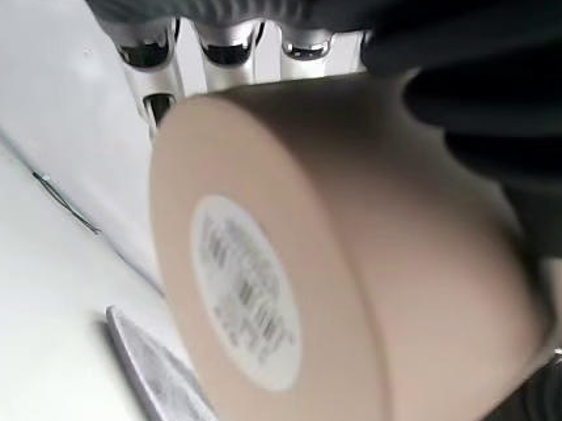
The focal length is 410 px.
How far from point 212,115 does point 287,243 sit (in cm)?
3.1

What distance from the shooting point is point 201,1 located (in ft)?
0.26

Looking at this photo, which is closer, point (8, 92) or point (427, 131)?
point (427, 131)

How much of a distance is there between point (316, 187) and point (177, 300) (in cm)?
6.9

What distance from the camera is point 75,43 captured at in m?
0.51

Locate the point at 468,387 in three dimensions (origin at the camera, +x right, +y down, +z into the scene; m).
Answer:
(0.034, 0.033, 0.073)

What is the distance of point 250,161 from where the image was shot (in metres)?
0.08

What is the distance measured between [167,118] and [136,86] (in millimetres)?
28

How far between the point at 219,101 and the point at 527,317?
0.07m

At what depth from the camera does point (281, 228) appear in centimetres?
7.5

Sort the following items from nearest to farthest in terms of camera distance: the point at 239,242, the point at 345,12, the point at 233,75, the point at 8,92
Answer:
the point at 345,12, the point at 239,242, the point at 233,75, the point at 8,92

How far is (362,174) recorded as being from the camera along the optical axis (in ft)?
0.23

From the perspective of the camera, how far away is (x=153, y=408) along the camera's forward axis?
225 millimetres

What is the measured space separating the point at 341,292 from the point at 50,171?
56.4cm

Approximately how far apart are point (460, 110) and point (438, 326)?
0.117 ft

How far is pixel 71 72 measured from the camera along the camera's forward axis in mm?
521

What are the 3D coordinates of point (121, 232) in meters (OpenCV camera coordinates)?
(-0.232, 0.032, 0.606)

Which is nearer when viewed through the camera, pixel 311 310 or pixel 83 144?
pixel 311 310

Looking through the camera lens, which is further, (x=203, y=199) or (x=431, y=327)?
(x=203, y=199)

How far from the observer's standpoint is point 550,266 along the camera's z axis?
7.4 cm

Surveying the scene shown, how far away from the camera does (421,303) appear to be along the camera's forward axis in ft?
0.22

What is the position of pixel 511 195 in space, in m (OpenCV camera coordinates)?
(0.041, -0.003, 0.071)

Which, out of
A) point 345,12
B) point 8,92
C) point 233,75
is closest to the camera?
point 345,12
